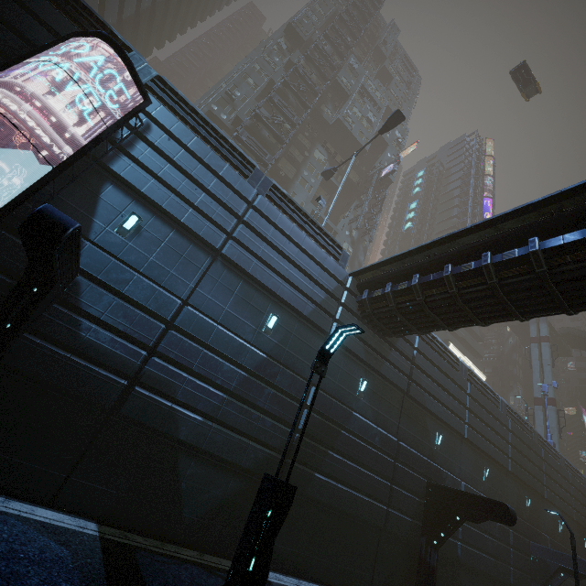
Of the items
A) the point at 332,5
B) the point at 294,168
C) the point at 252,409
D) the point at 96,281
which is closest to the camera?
the point at 96,281

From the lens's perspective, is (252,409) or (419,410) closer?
(252,409)

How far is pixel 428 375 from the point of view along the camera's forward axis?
17.0m

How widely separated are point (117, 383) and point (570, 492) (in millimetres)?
36816

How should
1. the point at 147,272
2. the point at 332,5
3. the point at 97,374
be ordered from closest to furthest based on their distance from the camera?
the point at 97,374
the point at 147,272
the point at 332,5

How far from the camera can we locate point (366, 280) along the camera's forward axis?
1455 centimetres

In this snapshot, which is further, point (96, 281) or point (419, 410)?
point (419, 410)

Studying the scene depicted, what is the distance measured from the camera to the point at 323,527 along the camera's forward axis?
36.1 ft

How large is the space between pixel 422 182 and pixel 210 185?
6690 centimetres

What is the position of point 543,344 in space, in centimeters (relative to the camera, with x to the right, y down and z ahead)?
(3486, 720, 4078)

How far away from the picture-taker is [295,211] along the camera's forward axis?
46.6ft

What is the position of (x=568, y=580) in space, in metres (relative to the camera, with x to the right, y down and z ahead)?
(19.91, 20.84, 21.20)

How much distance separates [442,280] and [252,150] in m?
24.1

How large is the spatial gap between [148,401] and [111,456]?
1.55m

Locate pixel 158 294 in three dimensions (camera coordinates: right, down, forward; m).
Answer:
(-4.26, 0.04, 9.30)

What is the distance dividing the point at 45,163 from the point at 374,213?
36.2 meters

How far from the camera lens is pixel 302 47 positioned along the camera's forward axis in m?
43.2

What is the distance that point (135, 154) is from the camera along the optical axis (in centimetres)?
990

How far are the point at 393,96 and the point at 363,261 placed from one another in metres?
35.9

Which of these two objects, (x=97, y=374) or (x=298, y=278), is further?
(x=298, y=278)

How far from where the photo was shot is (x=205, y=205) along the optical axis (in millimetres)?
11016

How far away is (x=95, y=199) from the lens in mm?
9062

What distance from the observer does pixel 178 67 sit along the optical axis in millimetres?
68188
